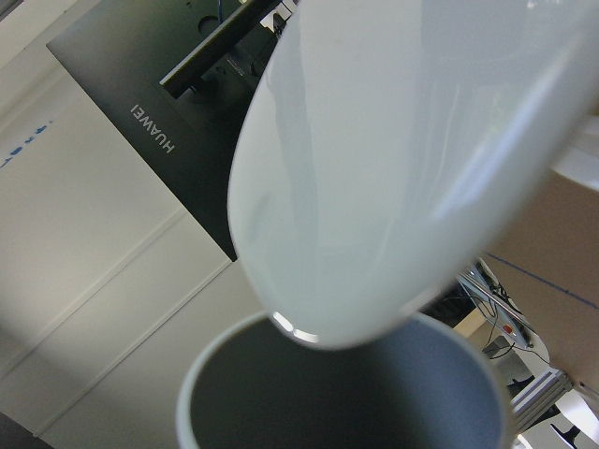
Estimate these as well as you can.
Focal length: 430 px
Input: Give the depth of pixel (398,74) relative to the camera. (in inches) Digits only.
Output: 3.9
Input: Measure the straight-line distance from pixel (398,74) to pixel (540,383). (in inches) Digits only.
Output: 41.6
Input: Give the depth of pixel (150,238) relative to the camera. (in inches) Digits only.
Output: 101.3
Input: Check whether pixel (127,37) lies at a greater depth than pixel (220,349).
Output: Yep.
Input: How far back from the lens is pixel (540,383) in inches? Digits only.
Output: 37.2
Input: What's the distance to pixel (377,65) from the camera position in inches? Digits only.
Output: 4.1
